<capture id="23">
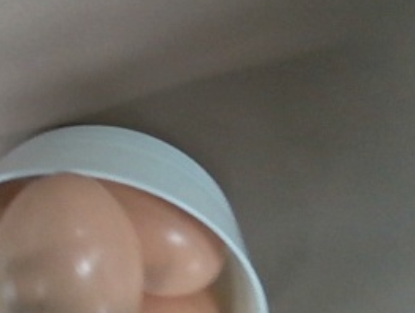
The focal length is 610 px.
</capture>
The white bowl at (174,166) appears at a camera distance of 20 centimeters.
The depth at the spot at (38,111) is 21 centimeters.
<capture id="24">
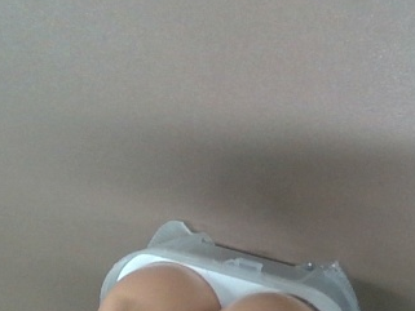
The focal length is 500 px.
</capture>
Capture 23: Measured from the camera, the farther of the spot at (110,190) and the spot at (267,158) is the spot at (267,158).
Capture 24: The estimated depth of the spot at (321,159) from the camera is 20 centimeters.
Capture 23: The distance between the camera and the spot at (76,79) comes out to 20 centimeters.
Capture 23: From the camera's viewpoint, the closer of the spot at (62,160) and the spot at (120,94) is the spot at (62,160).
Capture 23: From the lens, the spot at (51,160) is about 18 centimeters away.
